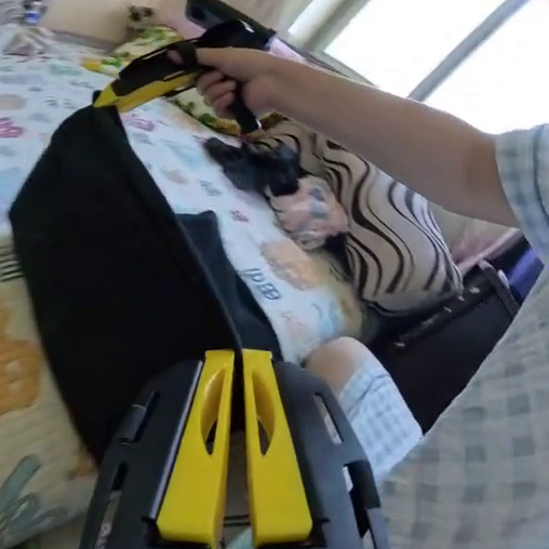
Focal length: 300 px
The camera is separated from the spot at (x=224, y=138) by 57 inches.
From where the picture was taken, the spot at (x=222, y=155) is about 45 inches away.
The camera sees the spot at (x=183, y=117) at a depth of 53 inches.
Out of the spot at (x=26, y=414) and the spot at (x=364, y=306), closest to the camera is the spot at (x=26, y=414).
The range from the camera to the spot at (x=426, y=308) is 39 inches.
